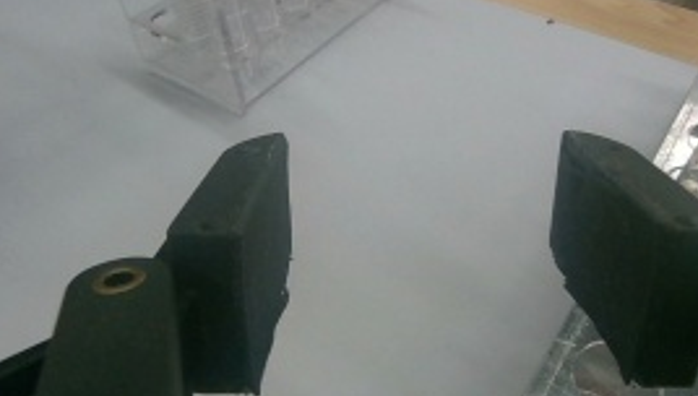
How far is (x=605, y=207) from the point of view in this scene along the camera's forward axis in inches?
3.26

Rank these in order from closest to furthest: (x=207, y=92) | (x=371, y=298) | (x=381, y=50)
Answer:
(x=371, y=298)
(x=207, y=92)
(x=381, y=50)

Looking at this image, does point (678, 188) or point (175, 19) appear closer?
point (678, 188)

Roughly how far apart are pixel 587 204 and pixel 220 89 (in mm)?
244

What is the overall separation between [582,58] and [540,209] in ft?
0.404

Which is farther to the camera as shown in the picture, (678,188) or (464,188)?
(464,188)

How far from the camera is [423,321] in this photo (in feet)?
0.716

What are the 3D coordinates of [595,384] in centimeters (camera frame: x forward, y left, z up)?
(12.5, -5.5, -4.2)

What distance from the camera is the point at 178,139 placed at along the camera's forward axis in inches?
11.62

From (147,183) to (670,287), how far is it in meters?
0.247

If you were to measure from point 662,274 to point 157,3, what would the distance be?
306mm

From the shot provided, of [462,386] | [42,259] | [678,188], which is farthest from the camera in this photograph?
[42,259]

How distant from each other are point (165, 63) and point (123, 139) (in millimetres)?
52

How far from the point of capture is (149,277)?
0.072m

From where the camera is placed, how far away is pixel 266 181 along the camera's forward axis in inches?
3.55

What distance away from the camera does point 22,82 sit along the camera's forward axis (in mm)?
335

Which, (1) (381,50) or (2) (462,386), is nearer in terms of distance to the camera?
(2) (462,386)

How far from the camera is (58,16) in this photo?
1.250 ft

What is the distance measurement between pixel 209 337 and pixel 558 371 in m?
0.085

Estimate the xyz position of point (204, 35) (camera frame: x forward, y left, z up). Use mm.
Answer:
(281, 71, 80)

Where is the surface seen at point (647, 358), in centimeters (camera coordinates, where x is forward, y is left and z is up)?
(7.6, -4.1, -2.2)

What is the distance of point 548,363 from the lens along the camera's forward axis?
0.422 ft

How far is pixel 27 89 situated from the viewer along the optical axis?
0.329m
